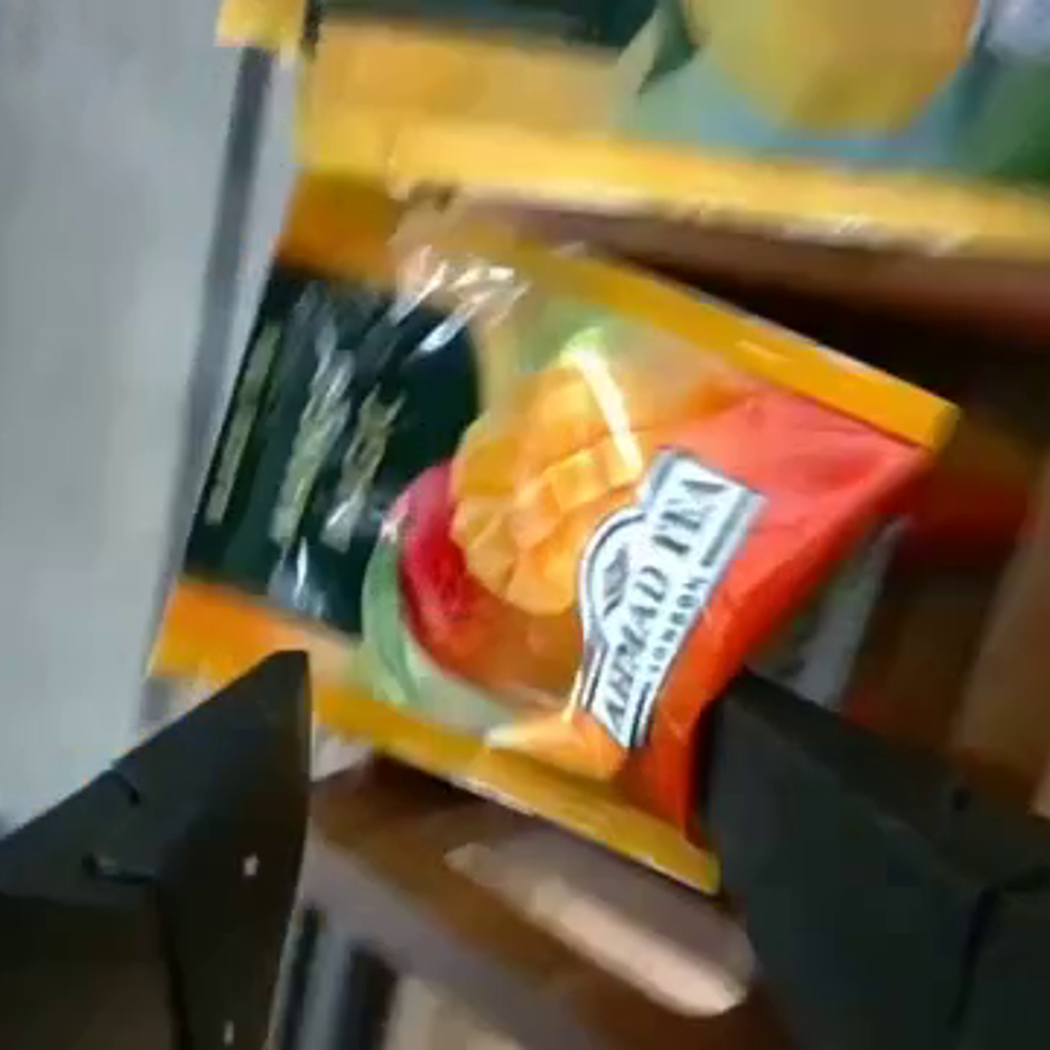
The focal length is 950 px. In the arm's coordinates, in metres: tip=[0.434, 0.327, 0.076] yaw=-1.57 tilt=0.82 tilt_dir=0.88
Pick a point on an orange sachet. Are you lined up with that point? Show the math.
Orange sachet: pixel (657, 570)
Spot straight below the gripper: (536, 698)
Offset right in the picture ≈ 0.016 m
Offset up in the picture ≈ 0.014 m
Picture right, in the arm's axes = (cos(yaw), sin(yaw)) = (cos(-1.57), sin(-1.57)) = (0.001, -1.000)
Picture up, in the arm's axes = (-sin(yaw), cos(yaw)) = (1.000, 0.001)
Move = offset right × picture right + offset up × picture up = 0.016 × (0.001, -1.000) + 0.014 × (1.000, 0.001) = (0.014, -0.016) m
New position = tip + move = (0.434, 0.327) + (0.014, -0.016) = (0.448, 0.311) m
Length of the move = √(0.014² + (-0.016)²) = 0.021 m
Lined up (within 0.02 m)? 0.021 ≥ 0.02, so no
